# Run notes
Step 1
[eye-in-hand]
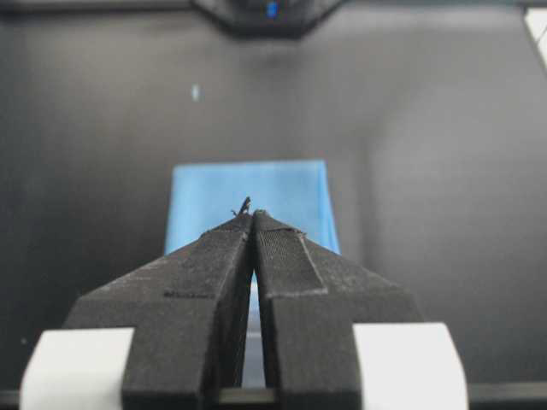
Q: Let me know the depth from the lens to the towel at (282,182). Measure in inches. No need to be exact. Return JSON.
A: {"estimate_in": 21}
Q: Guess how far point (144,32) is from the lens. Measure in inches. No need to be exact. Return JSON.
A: {"estimate_in": 28}
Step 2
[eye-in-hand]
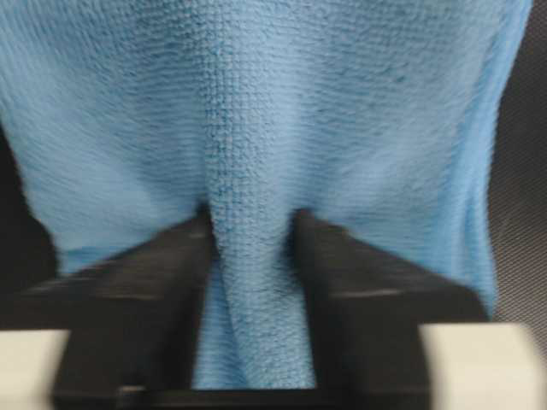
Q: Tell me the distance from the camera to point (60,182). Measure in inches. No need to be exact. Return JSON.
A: {"estimate_in": 6}
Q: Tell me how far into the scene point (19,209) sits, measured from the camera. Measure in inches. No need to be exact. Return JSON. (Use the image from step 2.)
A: {"estimate_in": 6}
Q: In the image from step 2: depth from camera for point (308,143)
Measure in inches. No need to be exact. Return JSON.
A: {"estimate_in": 6}
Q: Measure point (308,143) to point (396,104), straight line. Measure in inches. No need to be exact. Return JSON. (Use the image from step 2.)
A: {"estimate_in": 1}
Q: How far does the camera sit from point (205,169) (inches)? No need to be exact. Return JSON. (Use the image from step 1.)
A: {"estimate_in": 22}
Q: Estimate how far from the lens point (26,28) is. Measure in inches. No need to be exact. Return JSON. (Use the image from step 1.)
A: {"estimate_in": 28}
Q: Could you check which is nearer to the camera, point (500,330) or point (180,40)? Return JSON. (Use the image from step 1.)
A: {"estimate": "point (500,330)"}
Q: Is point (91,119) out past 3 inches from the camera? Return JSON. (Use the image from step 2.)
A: {"estimate": true}
